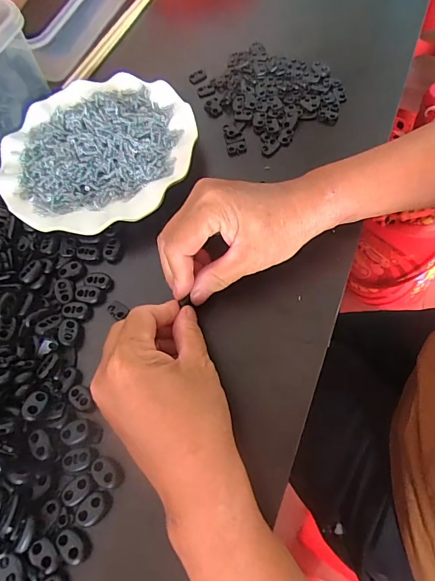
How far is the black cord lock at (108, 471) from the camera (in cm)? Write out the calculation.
Opposite edges: (107, 456), (107, 490)
Real size ~ 2.2 cm
Size in the image = 490 - 456 = 34 px
Focal length ~ 400 px
Distance from the camera = focal length * real size / size in the image = 400 * 2.2 / 34 = 25.9 cm
